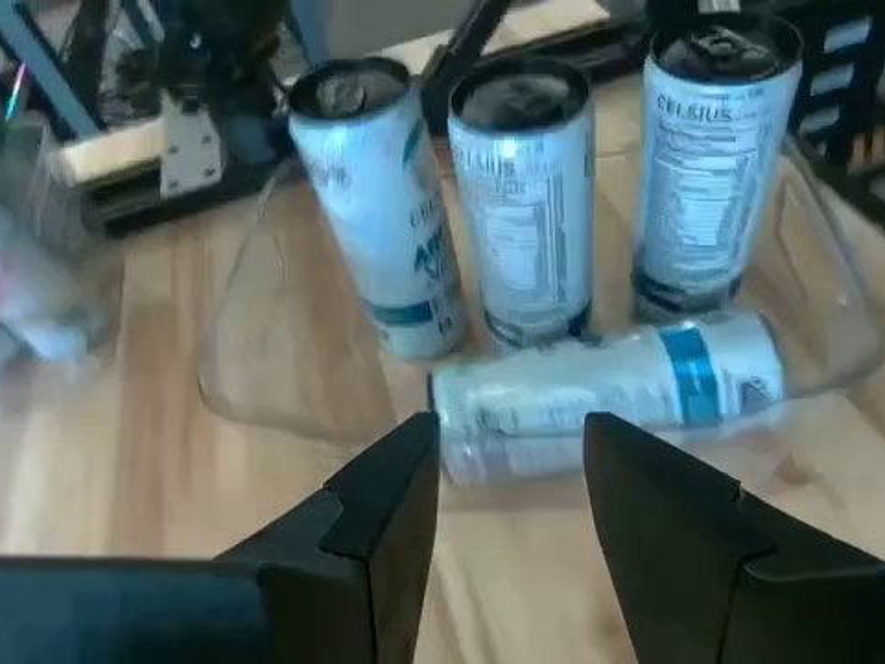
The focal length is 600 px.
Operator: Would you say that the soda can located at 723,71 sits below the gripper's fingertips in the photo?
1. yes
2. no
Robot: 2. no
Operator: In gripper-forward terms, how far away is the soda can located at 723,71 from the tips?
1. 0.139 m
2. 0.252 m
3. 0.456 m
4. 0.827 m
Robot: 1. 0.139 m
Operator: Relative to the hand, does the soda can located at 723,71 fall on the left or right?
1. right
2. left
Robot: 1. right
